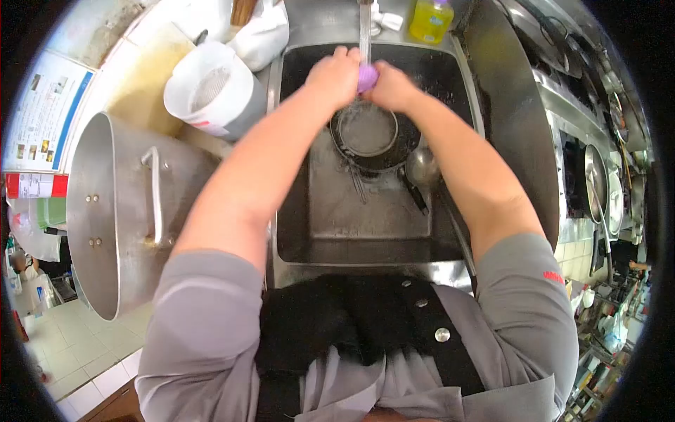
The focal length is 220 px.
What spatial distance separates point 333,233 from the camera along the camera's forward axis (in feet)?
2.285

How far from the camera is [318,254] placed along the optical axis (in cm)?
69.6

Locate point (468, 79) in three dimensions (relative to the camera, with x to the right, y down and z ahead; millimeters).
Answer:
(331, -326, 357)

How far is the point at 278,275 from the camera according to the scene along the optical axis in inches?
16.71

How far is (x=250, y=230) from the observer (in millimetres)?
206

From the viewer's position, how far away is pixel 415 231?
0.683 metres

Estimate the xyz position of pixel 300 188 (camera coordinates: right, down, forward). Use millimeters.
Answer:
(-95, -91, 697)

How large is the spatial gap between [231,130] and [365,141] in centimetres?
38.0

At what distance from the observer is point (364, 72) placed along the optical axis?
12.52 inches

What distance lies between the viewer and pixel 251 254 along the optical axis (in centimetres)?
20.2

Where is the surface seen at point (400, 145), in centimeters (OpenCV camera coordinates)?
(21.2, -21.1, 59.6)

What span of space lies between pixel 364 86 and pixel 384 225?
462 mm

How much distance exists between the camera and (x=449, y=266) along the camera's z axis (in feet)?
1.308

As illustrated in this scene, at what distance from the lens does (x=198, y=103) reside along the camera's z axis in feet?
1.017
